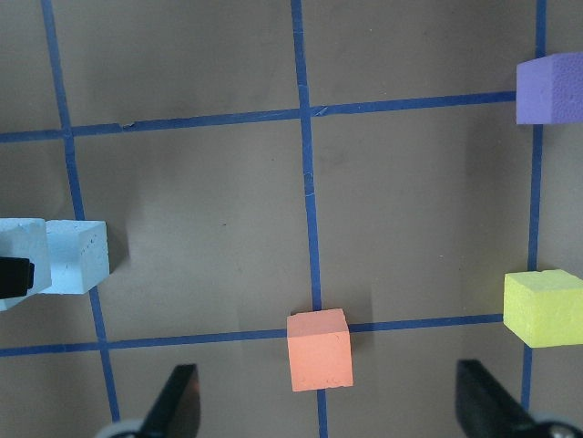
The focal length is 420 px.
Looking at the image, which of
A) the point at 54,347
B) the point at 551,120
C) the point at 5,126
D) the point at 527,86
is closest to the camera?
the point at 551,120

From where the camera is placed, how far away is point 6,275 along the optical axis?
0.297 meters

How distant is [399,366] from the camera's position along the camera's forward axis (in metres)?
0.481

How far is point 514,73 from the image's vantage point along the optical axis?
41.9 cm

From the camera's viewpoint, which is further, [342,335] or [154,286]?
[154,286]

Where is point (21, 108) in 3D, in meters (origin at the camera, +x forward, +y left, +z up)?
(0.427, 0.275, 0.112)

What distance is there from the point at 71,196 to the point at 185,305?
0.166m

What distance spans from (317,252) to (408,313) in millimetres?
123

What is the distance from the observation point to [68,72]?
42.0cm

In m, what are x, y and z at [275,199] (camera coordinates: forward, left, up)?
(0.444, 0.019, 0.021)

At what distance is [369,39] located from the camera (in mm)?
413

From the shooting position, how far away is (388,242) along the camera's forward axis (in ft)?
1.488

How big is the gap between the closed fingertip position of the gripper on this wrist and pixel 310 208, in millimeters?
294

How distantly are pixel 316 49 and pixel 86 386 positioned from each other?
44.9cm

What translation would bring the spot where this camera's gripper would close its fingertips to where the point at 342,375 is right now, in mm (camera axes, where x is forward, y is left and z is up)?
(259, -37, -97)

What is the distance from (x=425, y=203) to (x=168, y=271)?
0.284m

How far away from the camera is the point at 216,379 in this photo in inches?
19.10

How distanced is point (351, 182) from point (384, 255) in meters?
0.088

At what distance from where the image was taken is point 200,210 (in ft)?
1.466

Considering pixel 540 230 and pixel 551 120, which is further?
pixel 540 230

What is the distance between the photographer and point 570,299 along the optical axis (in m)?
0.401

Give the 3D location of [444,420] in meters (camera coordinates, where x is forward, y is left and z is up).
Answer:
(0.495, -0.177, -0.235)

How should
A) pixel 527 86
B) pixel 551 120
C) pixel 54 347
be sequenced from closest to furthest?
pixel 551 120 < pixel 527 86 < pixel 54 347

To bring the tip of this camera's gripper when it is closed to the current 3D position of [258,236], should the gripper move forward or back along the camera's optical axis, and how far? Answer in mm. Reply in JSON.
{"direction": "forward", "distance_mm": 292}

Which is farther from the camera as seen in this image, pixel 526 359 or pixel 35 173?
pixel 526 359

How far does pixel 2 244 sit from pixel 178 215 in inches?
6.48

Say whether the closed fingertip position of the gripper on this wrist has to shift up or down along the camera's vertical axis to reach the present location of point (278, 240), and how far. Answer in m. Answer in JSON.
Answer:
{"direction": "up", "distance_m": 0.035}
